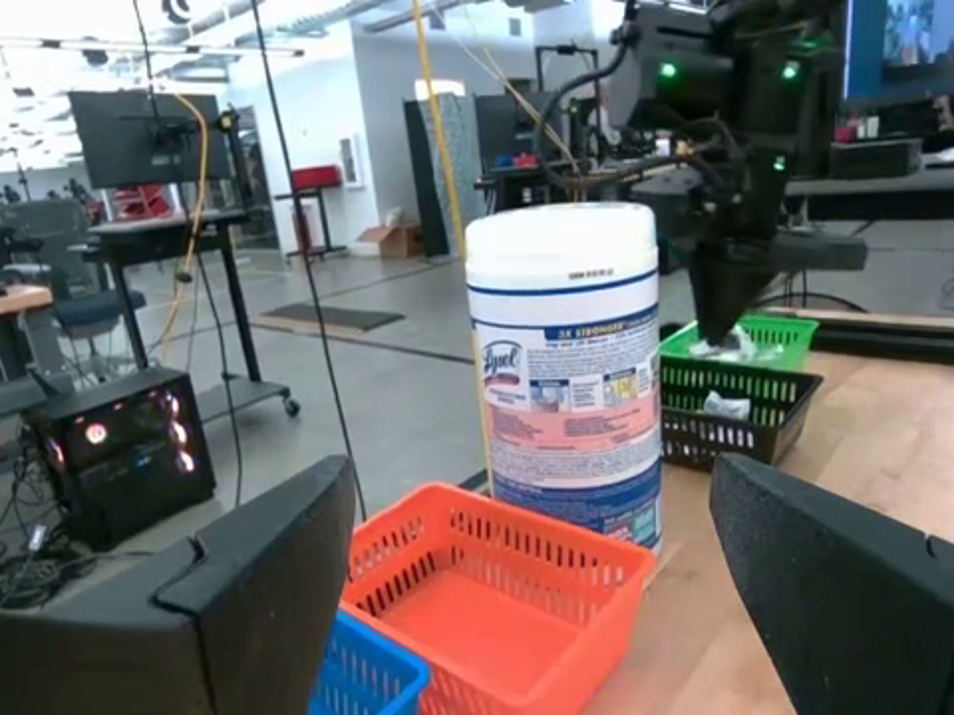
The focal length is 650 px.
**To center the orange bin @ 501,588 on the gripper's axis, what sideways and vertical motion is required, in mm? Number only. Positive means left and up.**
(-7, -196)

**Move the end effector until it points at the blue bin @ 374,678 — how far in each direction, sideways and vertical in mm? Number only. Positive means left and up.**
(51, -163)

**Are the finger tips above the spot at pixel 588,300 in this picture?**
no

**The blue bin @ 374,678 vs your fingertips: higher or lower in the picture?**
lower

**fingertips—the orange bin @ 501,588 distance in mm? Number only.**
289

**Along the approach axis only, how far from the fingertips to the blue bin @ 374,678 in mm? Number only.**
114

